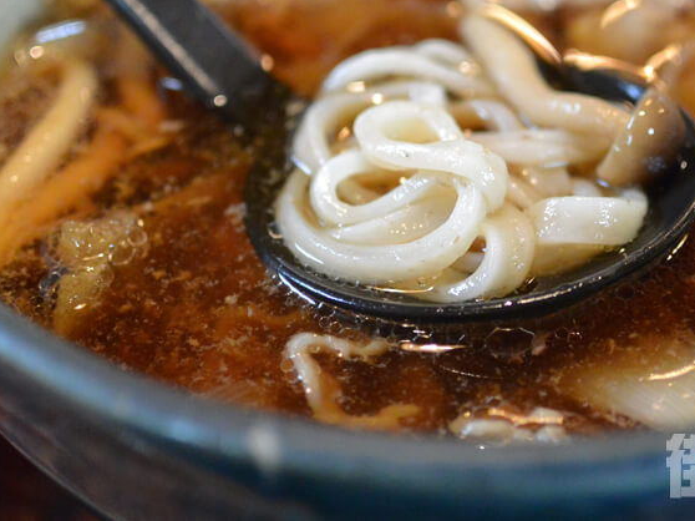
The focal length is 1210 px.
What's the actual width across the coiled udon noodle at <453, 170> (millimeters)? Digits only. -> 52
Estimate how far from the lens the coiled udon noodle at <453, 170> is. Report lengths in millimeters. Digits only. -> 172
